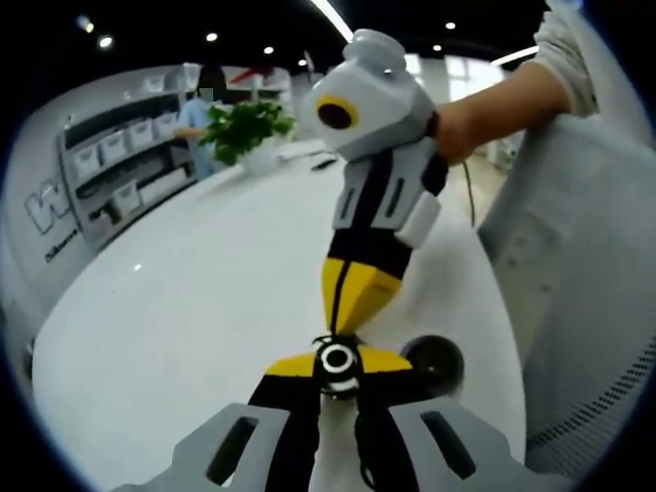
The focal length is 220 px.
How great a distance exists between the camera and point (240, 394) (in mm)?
120

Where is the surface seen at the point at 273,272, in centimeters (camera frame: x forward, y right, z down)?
(23.3, -6.6, 2.3)

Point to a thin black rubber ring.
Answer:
(331,338)

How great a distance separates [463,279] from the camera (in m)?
0.178

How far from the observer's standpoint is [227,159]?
26.02 inches

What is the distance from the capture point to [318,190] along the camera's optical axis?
44.3 cm

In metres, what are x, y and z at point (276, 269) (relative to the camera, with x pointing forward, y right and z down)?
(0.238, -0.064, 0.020)

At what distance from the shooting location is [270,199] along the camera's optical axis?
0.451 metres

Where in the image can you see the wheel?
(435,361)

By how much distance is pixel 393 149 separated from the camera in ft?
0.431

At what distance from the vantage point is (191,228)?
0.414m

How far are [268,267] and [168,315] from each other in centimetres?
14.0

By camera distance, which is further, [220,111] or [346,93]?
[220,111]

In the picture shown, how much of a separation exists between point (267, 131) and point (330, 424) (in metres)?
0.780

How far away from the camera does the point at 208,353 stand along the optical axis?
5.92 inches

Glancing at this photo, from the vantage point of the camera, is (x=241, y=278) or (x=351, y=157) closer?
(x=351, y=157)

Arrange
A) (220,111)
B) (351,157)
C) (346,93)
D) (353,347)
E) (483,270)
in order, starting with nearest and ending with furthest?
(346,93) → (353,347) → (351,157) → (483,270) → (220,111)

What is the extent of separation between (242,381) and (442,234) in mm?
258

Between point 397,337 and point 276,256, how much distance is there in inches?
6.78
